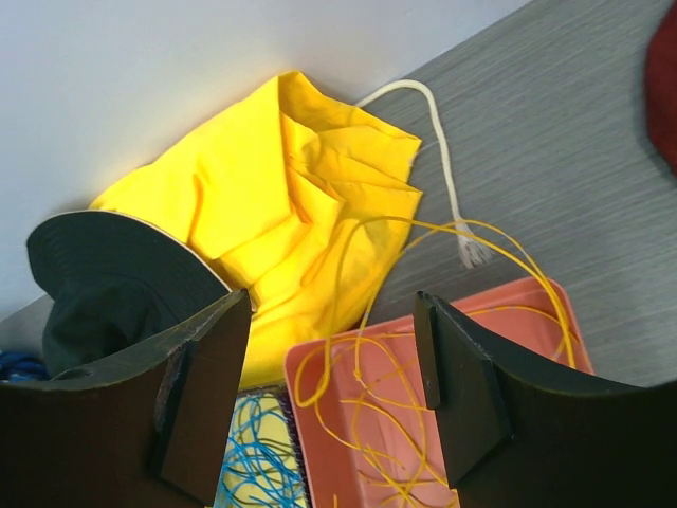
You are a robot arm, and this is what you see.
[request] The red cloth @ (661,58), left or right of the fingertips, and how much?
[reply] Right by 188 millimeters.
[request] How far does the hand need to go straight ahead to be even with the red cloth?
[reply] Approximately 158 millimeters.
